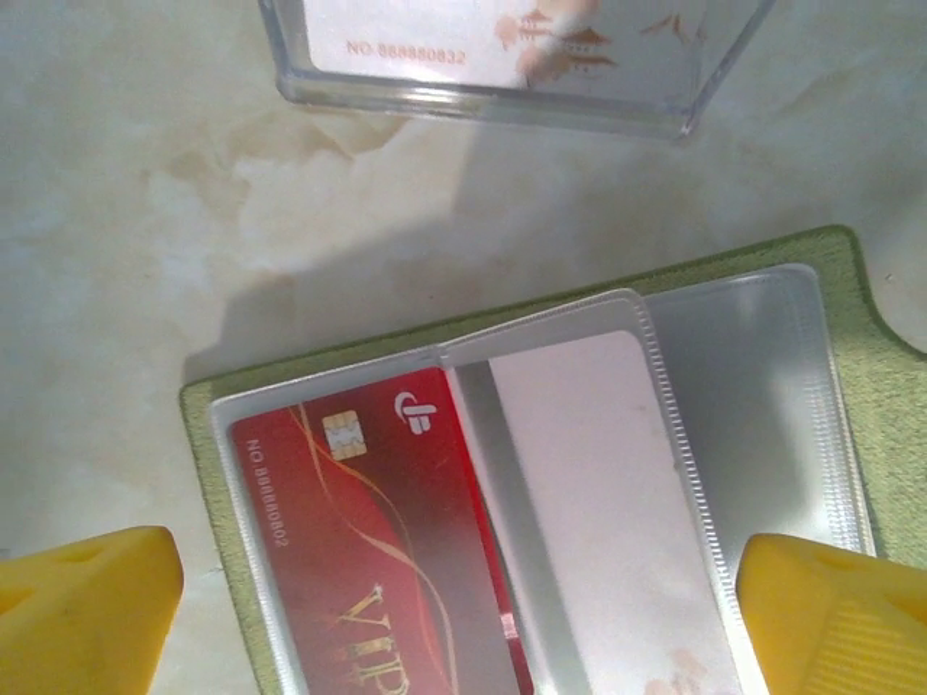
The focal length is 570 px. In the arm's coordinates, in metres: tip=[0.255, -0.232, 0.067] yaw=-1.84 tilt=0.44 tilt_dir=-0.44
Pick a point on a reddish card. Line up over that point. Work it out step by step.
Reddish card: at (371, 517)
Where the gripper would land: (445, 495)
Gap right in the image ≈ -0.017 m
Gap up in the image ≈ -0.006 m
Image right, in the arm's axes = (cos(yaw), sin(yaw)) = (cos(-1.84), sin(-1.84)) = (-0.266, -0.964)
Image up, in the arm's axes = (-sin(yaw), cos(yaw)) = (0.964, -0.266)
Move = gap right × image right + gap up × image up = -0.017 × (-0.266, -0.964) + (-0.006) × (0.964, -0.266) = (-0.001, 0.018) m
New position = tip + move = (0.255, -0.232) + (-0.001, 0.018) = (0.254, -0.214) m
Length of the move = √((-0.001)² + 0.018²) = 0.018 m
Already lined up (within 0.02 m)? 0.018 < 0.02, so yes
